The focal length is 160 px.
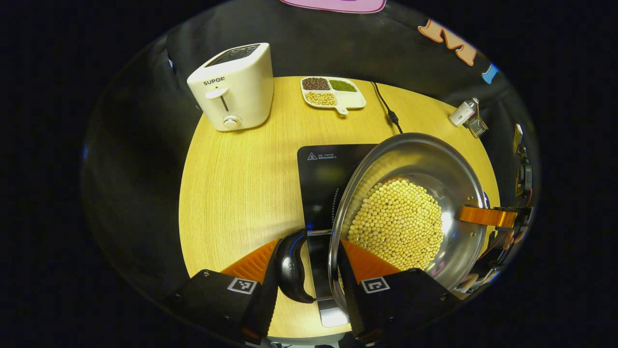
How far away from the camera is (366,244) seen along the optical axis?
0.180 meters

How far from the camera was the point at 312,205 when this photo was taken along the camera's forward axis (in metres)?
0.188

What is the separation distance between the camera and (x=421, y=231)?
188mm

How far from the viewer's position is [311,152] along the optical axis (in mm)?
215

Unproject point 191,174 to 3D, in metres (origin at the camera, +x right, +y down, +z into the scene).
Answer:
(-0.233, -0.004, 0.236)

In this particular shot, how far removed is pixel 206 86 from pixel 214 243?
0.276 m

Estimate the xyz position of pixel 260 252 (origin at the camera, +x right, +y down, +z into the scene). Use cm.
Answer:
(-4.4, 7.4, 11.4)

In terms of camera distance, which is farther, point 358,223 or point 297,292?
point 358,223

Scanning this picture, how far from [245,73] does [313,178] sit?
7.56 inches

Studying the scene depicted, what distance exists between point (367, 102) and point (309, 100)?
0.161m

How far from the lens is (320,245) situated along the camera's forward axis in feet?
0.567

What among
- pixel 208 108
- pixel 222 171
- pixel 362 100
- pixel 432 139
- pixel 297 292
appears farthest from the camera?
pixel 362 100

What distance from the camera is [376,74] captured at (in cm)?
38.3

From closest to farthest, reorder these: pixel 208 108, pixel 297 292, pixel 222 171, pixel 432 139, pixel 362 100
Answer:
pixel 297 292 < pixel 432 139 < pixel 208 108 < pixel 222 171 < pixel 362 100

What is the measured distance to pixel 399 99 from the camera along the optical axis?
38.5cm

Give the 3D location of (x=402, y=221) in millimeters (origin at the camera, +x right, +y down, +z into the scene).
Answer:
(138, 76, 193)

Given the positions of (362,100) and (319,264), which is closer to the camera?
(319,264)

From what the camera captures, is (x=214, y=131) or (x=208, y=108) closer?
(x=208, y=108)

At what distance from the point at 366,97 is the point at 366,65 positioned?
157 millimetres

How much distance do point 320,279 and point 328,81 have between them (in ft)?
1.582

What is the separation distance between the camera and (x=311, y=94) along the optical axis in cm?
31.8

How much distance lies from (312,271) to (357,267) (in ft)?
0.343

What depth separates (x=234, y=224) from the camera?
0.699ft
